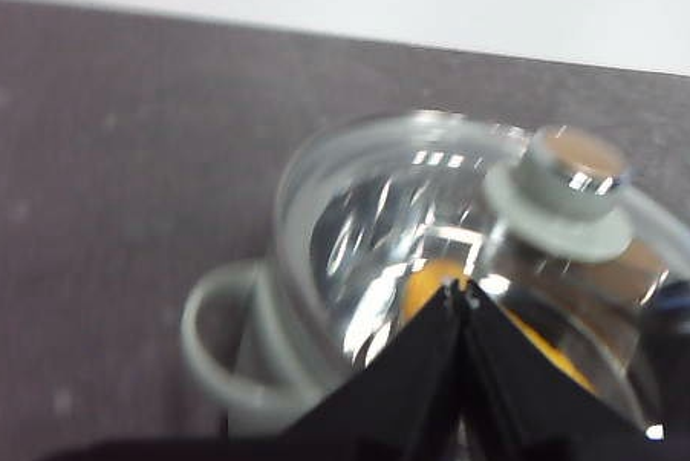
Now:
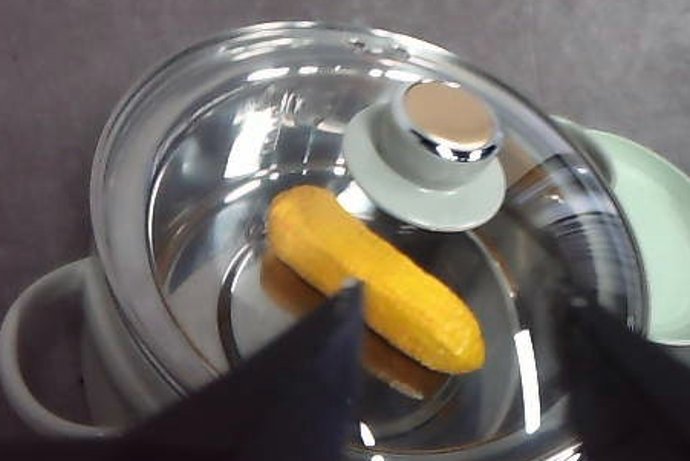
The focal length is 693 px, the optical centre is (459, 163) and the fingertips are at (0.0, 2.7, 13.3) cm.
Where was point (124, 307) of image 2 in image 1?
[291, 282]
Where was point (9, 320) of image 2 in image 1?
[192, 302]
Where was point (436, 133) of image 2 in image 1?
[572, 160]
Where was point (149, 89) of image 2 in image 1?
[320, 148]
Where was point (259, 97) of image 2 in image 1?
[411, 184]
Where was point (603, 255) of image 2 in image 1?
out of view
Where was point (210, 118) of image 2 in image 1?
[369, 187]
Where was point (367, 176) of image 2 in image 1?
[510, 205]
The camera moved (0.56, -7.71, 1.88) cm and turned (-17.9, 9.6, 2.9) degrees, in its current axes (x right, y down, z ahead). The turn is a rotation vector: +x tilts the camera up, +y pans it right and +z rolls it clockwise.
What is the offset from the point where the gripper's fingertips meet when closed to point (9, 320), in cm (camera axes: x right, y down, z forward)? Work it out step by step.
Same point in image 1: (192, 302)
Lens distortion: small
Corrected for the turn = (192, 302) rotated by (17.9, -9.6, -2.9) degrees = (56, 103)
Shift in y = 103 − 320 = -217 px
Pixels from centre = 103 − 163 = -60 px
Depth = (focal length × move down − pixels from centre × move ahead) / shift = (693 × (-7.71) − (-60) × 1.88) / (-217) = (-5343.03 − (-112.8)) / (-217) = -5230.23 / (-217) = 24.1 cm
Right of the camera ≈ -15.5 cm
Down from the camera ≈ 5.4 cm
Offset = (right, down, depth) − fingertips = (-15.5, 5.4, 24.1) − (0.0, 2.7, 13.3) = (-15.5, 2.7, 10.8) cm
Between the fingers? no
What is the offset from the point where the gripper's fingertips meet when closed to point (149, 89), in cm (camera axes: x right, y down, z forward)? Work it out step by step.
Same point in image 1: (320, 148)
Lens distortion: small
Corrected for the turn = (320, 148) rotated by (17.9, -9.6, -2.9) degrees = (174, -73)
Shift in y = -73 − 89 = -162 px
Pixels from centre = -73 − 163 = -236 px
Depth = (focal length × move down − pixels from centre × move ahead) / shift = (693 × (-7.71) − (-236) × 1.88) / (-162) = (-5343.03 − (-443.68)) / (-162) = -4899.35 / (-162) = 30.2 cm
Right of the camera = (x − centre x) × depth / focal length = (149 − 459) × 30.2 / 693 = -13.5 cm
Down from the camera = (y − centre y) × depth / focal length = (89 − 163) × 30.2 / 693 = -3.2 cm
Offset = (right, down, depth) − fingertips = (-13.5, -3.2, 30.2) − (0.0, 2.7, 13.3) = (-13.5, -5.9, 16.9) cm
Between the fingers? no
